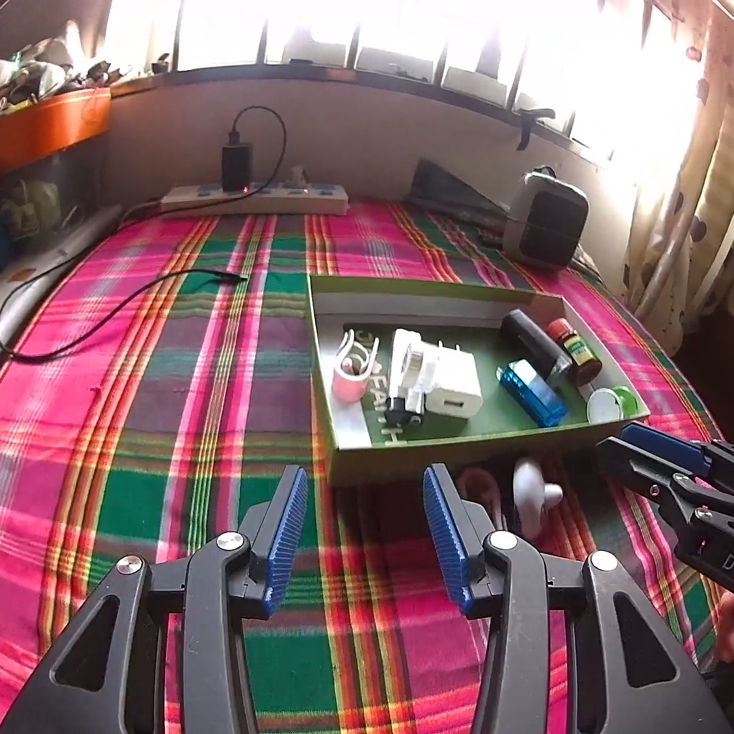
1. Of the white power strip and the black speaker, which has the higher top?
black speaker
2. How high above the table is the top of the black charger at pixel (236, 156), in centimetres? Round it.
10
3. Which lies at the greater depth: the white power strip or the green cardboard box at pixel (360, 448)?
white power strip
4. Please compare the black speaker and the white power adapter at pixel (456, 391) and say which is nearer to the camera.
white power adapter
